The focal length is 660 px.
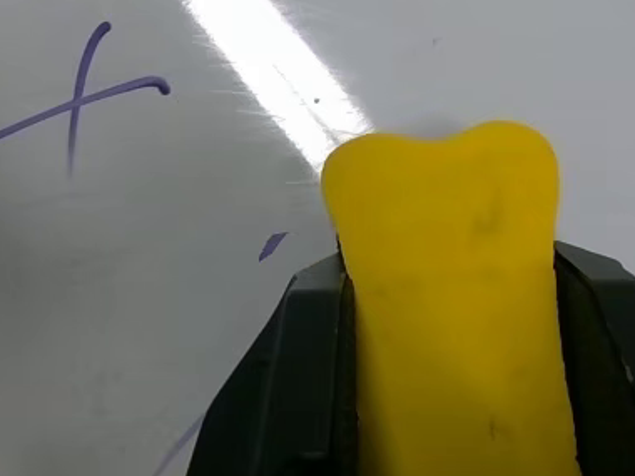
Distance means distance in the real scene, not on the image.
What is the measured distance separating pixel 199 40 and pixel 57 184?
0.04 m

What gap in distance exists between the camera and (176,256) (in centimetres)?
11.7

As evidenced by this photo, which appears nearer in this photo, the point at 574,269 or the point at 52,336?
the point at 574,269

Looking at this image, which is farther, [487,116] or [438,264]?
[487,116]

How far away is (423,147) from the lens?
91 mm

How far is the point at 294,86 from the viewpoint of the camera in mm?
121

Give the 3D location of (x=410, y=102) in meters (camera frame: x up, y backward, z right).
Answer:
(0.025, -0.118, 0.017)

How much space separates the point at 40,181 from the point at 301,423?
3.13 inches

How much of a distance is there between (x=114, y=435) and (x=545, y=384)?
0.236 feet

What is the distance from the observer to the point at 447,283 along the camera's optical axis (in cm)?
8.3

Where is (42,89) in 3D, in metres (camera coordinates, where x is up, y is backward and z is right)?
(0.027, -0.124, -0.050)

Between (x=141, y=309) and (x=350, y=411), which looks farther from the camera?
(x=141, y=309)

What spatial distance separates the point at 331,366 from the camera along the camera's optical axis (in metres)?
0.07

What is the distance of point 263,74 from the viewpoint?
0.12 meters

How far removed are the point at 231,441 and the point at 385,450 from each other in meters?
0.02

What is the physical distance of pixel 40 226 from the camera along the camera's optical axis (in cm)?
12.0

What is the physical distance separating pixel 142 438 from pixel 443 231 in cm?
6.3

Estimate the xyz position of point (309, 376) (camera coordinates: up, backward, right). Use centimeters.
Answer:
(-1.4, -6.9, -0.1)

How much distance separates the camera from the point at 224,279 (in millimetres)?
116

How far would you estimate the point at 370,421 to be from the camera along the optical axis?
81 millimetres

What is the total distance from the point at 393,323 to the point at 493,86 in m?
0.06
